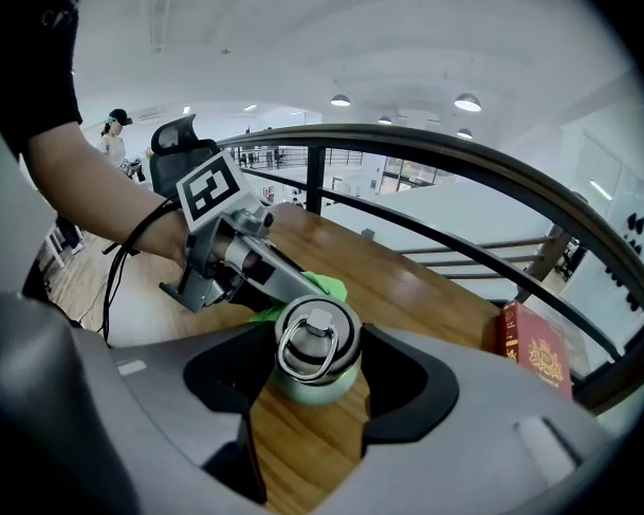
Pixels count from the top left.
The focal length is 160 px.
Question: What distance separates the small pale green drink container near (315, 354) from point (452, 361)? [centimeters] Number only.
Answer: 6.2

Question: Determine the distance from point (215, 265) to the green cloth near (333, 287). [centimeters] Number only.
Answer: 11.9

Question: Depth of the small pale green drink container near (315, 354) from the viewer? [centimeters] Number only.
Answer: 7.7

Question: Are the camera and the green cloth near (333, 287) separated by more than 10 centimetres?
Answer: yes

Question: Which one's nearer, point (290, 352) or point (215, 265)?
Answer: point (290, 352)

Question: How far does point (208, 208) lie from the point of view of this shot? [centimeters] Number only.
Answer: 11.3

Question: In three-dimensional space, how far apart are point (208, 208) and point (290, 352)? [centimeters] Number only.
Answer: 12.4

